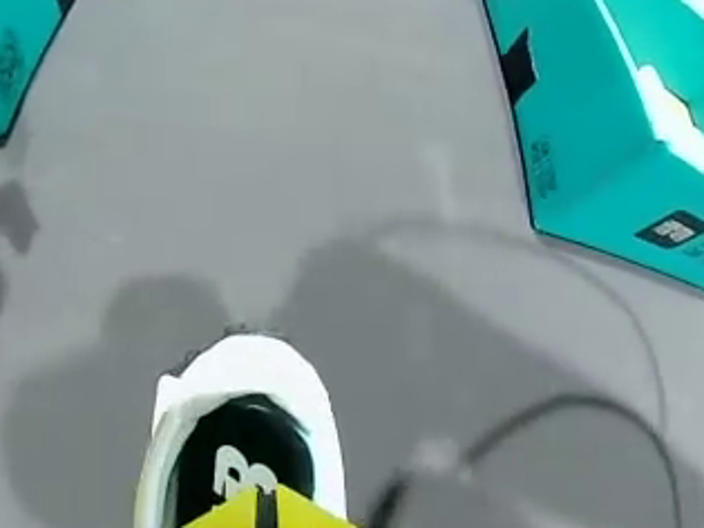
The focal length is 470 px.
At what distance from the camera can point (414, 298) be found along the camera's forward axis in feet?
1.005

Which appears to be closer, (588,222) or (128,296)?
(128,296)

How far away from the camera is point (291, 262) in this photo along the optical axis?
289 millimetres

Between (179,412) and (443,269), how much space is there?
0.212m

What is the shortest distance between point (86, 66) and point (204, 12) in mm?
109

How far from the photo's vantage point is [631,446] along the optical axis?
12.96 inches

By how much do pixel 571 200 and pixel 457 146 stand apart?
0.099 m

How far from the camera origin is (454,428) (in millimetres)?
285

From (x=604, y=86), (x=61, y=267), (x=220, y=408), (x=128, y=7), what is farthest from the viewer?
(x=128, y=7)

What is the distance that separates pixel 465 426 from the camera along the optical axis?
0.946 feet

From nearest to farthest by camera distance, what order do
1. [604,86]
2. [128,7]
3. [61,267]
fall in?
[61,267] → [604,86] → [128,7]

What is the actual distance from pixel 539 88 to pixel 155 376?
36.2cm

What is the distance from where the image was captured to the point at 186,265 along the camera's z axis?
0.882 ft

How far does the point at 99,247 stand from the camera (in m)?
0.256

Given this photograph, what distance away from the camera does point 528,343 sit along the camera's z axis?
32.4 cm

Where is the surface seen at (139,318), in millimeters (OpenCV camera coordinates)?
(-120, 30, 250)

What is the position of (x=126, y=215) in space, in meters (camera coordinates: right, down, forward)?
(-0.137, -0.032, 0.268)

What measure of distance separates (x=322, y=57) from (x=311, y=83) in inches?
1.32

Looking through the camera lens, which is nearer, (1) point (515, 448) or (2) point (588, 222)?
(1) point (515, 448)

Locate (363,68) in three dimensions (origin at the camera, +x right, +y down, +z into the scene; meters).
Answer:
(0.014, -0.159, 0.365)

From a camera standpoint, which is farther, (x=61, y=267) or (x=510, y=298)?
(x=510, y=298)

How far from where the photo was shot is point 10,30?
0.744 ft

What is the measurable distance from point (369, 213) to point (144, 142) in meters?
0.159
